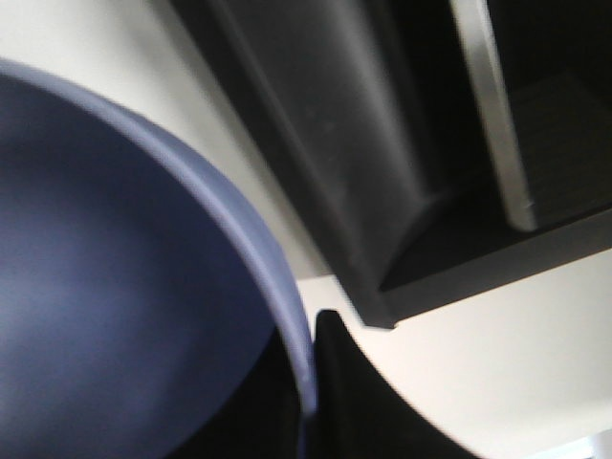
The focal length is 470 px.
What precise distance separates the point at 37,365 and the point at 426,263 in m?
0.239

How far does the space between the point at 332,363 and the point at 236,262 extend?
0.063m

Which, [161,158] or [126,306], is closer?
[161,158]

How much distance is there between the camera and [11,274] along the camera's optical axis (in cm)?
15.8

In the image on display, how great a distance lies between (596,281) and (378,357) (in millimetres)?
229

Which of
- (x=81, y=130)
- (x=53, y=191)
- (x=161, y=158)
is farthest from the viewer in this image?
(x=53, y=191)

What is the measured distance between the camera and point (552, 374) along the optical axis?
54.8 cm

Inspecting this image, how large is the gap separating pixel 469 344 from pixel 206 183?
471mm

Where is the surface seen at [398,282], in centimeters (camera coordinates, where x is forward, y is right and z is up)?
(33.3, 6.3, -4.5)

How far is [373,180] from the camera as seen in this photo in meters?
0.343

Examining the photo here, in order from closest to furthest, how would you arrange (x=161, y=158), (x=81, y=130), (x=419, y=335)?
(x=161, y=158)
(x=81, y=130)
(x=419, y=335)

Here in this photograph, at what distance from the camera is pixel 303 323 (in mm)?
100

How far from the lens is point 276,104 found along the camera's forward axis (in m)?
0.286

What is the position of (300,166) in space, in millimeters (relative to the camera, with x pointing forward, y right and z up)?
(307, -6, 35)

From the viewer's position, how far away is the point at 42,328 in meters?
0.162

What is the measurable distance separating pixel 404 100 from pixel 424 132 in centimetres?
2.8

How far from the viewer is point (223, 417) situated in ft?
0.236

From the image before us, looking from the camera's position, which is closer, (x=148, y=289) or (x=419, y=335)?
(x=148, y=289)

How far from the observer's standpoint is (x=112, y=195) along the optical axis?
0.492 feet

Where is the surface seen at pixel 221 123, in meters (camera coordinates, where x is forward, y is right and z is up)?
(0.340, -0.064, 0.069)

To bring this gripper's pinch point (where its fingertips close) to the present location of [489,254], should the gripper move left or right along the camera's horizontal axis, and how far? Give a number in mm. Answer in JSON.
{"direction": "right", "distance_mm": 115}

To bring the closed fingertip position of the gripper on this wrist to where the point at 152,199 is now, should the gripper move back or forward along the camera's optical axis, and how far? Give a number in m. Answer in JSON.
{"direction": "forward", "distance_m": 0.029}

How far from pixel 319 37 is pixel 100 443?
23.6cm

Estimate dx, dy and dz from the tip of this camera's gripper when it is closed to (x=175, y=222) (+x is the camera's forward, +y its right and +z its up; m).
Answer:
(0.031, -0.043, 0.031)

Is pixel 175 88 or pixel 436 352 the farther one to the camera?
pixel 436 352

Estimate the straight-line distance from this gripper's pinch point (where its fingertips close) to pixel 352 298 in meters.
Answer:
0.241

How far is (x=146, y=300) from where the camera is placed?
6.32 inches
